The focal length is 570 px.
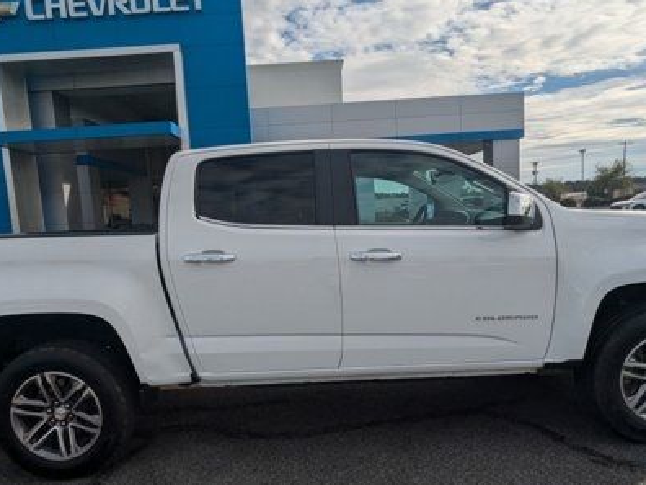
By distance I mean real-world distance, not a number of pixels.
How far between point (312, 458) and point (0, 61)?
51.0 feet

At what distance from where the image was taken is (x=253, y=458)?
371 centimetres

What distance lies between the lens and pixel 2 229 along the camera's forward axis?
16.0 meters

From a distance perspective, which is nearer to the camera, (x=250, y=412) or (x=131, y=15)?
(x=250, y=412)

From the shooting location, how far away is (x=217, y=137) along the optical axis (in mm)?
15900

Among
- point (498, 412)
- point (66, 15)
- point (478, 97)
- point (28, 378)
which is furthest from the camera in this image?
point (478, 97)

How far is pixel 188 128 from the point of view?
15839mm

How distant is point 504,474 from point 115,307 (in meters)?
2.56

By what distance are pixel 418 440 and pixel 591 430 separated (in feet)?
4.00

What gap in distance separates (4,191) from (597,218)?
52.5 ft

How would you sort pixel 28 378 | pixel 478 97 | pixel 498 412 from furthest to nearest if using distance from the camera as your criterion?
pixel 478 97 → pixel 498 412 → pixel 28 378

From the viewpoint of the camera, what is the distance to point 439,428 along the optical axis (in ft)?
13.4

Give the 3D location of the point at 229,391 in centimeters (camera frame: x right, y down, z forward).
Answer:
(-86, 136, 510)

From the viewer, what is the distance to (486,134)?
20.4 m

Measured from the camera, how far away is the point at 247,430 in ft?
13.7

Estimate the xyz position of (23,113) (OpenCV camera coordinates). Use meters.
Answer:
(-8.69, -3.72, 16.48)

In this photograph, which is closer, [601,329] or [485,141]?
[601,329]

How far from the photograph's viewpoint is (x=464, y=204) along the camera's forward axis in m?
3.77

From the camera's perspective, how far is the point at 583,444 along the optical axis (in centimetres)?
372

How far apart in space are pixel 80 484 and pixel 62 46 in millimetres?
14693

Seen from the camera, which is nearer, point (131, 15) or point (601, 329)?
point (601, 329)

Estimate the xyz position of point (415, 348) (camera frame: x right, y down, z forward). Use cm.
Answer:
(59, 68, 362)

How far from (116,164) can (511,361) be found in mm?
18616
